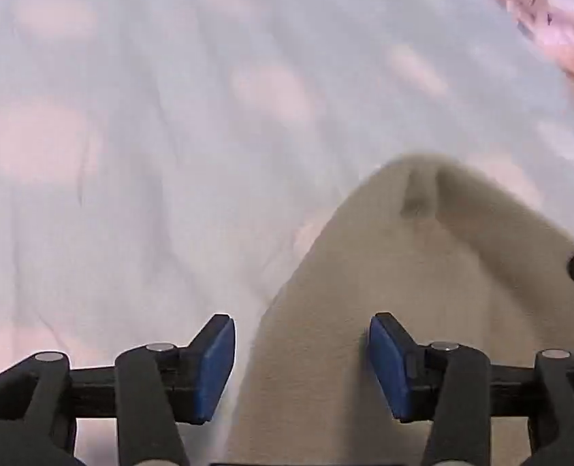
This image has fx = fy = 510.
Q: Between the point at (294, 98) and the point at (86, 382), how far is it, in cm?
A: 28.9 cm
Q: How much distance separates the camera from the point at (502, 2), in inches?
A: 30.5 in
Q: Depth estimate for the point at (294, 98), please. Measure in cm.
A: 35.1 cm
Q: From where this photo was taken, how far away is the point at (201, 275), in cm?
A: 23.1 cm
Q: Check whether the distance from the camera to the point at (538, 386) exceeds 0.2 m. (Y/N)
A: N
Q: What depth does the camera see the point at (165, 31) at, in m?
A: 0.358 m
